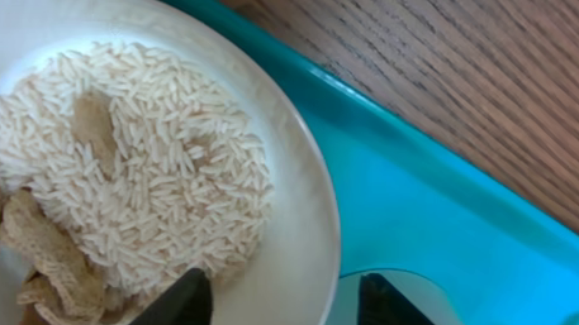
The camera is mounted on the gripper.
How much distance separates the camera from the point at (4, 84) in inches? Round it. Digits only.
4
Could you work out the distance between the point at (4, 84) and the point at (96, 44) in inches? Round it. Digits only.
1
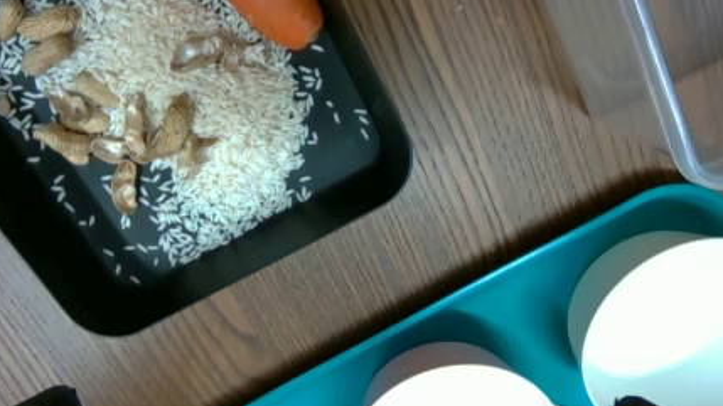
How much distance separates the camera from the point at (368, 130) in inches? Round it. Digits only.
11
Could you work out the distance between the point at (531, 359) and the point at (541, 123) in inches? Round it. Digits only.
6
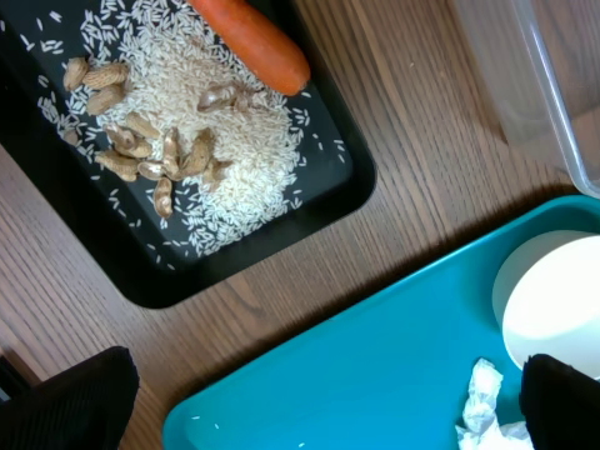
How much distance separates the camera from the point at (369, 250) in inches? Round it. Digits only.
12
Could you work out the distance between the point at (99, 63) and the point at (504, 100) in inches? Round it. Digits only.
11
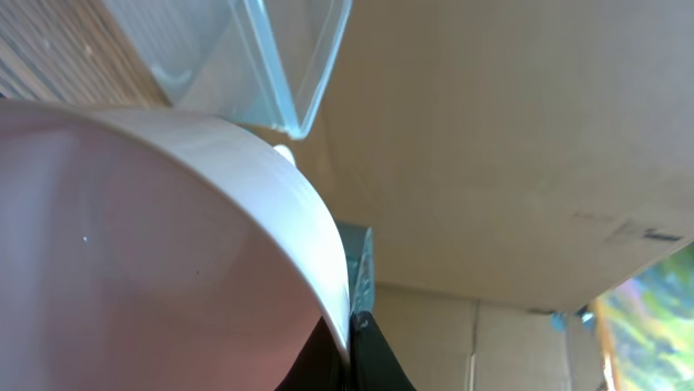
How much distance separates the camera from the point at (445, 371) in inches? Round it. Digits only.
51
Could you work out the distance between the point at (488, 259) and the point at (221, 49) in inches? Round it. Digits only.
38
